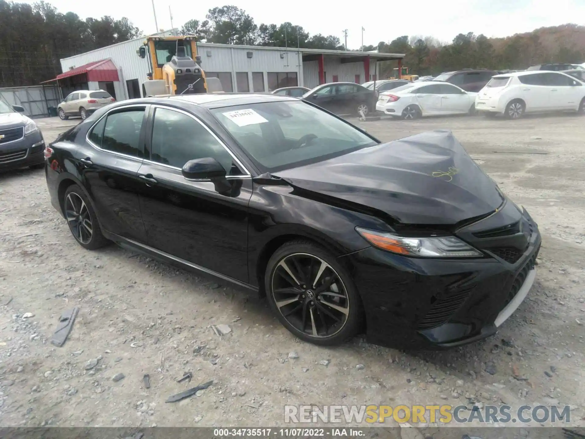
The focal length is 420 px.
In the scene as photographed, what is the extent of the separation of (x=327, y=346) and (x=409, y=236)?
36.8 inches

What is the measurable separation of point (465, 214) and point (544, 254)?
1951mm

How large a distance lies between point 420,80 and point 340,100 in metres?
7.81

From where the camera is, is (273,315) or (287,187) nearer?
(287,187)

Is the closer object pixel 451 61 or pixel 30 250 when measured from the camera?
pixel 30 250

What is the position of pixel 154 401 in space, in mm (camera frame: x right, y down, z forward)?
(-780, 1024, 2395)

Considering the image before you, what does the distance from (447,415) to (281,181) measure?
1.61 meters

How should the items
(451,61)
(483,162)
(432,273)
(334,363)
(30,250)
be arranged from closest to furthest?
1. (432,273)
2. (334,363)
3. (30,250)
4. (483,162)
5. (451,61)

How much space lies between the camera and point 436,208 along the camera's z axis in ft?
7.72

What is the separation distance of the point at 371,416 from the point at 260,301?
55.0 inches

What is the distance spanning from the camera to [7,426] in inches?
88.9

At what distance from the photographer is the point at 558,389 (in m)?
2.30

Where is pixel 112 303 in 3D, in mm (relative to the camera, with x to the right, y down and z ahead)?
(-1481, 687, 3486)

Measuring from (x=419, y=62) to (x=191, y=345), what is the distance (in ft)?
218

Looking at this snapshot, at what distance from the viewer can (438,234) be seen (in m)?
2.29

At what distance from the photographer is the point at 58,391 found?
2496 millimetres

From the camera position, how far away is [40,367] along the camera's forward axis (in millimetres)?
2719

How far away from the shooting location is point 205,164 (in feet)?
8.99

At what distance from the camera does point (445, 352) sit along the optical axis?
2633 millimetres

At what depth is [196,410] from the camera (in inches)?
91.0

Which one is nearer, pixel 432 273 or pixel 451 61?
pixel 432 273

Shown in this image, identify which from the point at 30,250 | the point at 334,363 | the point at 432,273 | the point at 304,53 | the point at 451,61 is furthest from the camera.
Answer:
the point at 451,61

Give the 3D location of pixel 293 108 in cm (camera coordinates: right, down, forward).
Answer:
(1, -97, 373)
